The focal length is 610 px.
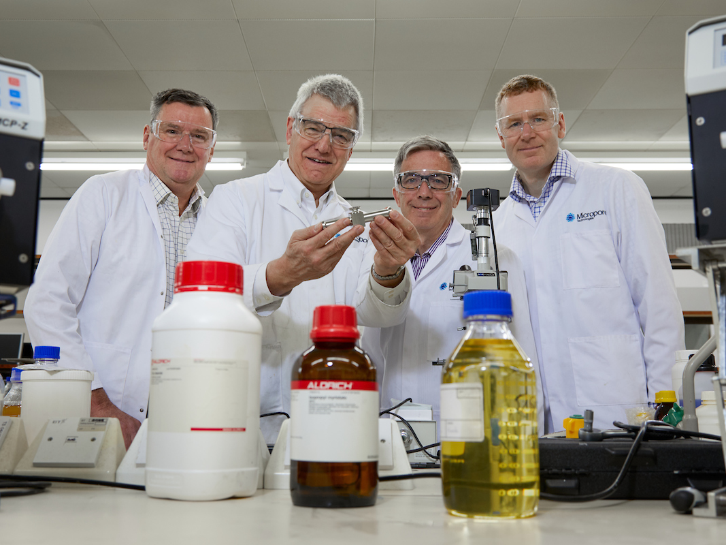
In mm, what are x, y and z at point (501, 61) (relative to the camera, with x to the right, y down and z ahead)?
(911, -1383, 4055)

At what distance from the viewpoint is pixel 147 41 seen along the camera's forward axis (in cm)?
375

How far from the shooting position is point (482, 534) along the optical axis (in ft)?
1.80

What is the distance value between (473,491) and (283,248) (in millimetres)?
1212

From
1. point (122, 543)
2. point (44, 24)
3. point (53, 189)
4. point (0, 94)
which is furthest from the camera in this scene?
point (53, 189)

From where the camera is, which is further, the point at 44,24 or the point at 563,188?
the point at 44,24

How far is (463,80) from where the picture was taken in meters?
4.28

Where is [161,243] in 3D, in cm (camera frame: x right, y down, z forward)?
(-70, -10, 210)

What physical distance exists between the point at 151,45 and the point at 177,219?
2093 mm

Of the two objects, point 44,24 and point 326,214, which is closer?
point 326,214

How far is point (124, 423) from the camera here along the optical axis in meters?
1.74

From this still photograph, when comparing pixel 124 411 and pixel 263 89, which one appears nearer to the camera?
pixel 124 411

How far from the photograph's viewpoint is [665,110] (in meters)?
4.75

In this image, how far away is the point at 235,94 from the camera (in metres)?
4.44

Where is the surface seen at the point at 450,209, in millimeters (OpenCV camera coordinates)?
(314, -228, 2227)

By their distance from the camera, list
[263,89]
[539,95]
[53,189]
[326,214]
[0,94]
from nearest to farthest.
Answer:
[0,94], [326,214], [539,95], [263,89], [53,189]

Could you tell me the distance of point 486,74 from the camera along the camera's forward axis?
4198mm

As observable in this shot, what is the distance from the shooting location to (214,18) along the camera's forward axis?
355cm

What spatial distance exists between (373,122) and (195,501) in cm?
453

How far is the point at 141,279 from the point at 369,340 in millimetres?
785

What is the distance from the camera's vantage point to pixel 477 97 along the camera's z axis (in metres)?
4.53

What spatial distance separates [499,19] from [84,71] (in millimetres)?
2707

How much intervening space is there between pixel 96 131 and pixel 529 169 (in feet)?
13.4
